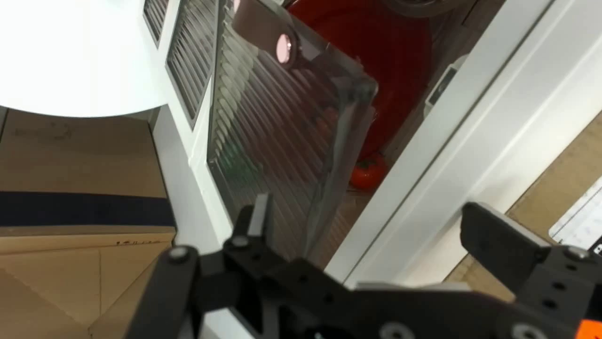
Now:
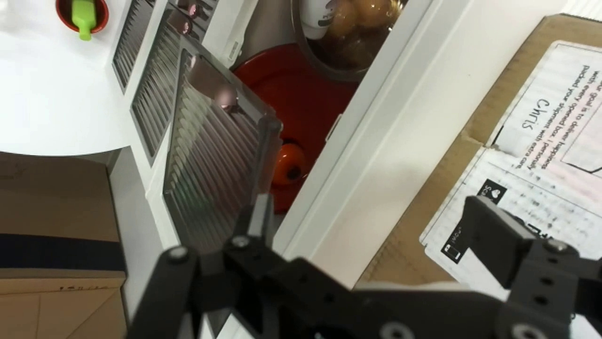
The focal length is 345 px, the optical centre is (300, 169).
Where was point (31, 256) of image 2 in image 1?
[87, 213]
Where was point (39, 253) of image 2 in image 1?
[94, 210]
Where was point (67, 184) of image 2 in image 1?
[113, 143]
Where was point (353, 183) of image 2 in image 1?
[479, 168]
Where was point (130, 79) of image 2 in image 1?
[163, 30]
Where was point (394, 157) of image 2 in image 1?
[542, 127]
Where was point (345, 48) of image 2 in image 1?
out of view
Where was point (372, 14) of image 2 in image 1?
out of view
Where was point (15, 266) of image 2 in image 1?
[74, 223]
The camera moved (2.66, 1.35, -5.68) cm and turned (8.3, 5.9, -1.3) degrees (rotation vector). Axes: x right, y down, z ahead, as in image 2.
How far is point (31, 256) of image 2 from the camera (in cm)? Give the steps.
Match in image 1: (87, 213)
Lens distortion: small
Without the rotation = (87, 213) rotated by (-8.3, -5.9, 1.3) degrees = (25, 265)
Shift in y = 265 − 256 = 9 px, too small to triangulate
Depth ≈ 106.1 cm
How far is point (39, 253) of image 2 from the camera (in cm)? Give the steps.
Match in image 1: (94, 210)
Lens distortion: small
Without the rotation = (94, 210) rotated by (-8.3, -5.9, 1.3) degrees = (34, 261)
Shift in y = 261 − 253 = 8 px, too small to triangulate
Depth ≈ 108.8 cm
